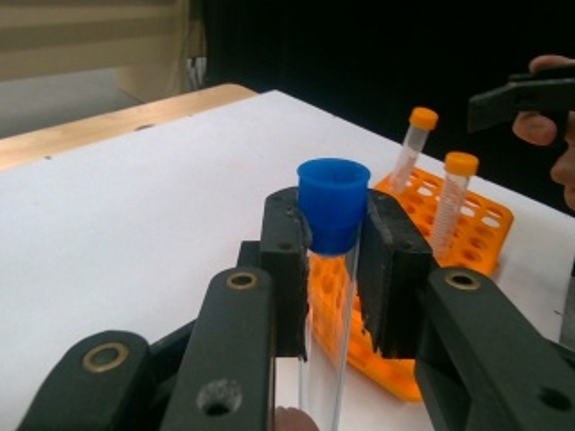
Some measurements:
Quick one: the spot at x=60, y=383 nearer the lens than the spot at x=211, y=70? yes
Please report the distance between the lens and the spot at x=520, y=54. about 91.4 centimeters
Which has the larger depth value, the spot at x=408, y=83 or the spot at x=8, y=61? the spot at x=8, y=61
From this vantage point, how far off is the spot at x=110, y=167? about 41.8 centimeters
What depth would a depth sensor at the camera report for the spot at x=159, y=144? about 47.4 centimeters
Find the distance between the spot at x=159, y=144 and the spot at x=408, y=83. about 88.0 centimeters
